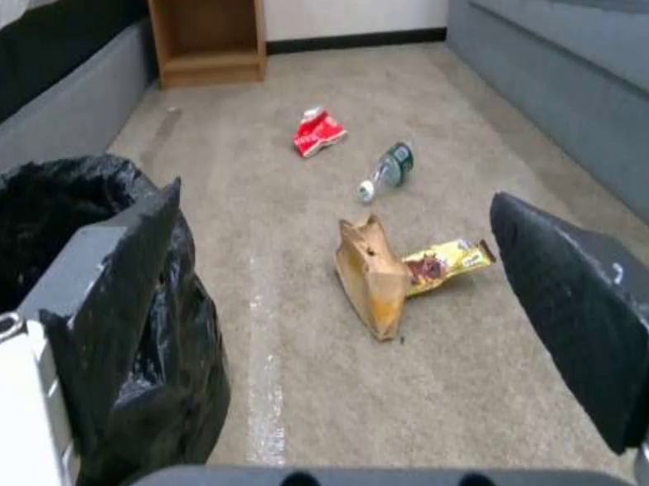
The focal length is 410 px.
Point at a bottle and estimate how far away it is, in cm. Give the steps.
Pixel: (396, 162)
Edge pixels: (365, 203), (409, 147)
Span in the image = √((409 − 365)² + (203 − 147)²) = 71 px
Physical span ≈ 15.2 cm
Distance = focal length × physical span / span in the image = 410 × 15.2 / 71 = 87.8 cm
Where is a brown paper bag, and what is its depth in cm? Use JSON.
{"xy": [375, 276], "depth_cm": 62.9}
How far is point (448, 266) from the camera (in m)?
0.691
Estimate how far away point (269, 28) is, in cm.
184.4
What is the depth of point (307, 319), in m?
0.665
